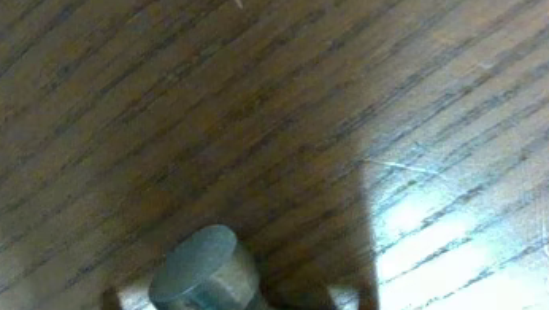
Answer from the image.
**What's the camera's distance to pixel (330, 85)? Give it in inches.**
3.1 inches

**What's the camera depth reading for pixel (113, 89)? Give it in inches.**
3.0 inches

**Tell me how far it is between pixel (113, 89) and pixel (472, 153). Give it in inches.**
2.2 inches

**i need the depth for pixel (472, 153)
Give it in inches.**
3.3 inches

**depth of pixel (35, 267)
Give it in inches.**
3.4 inches

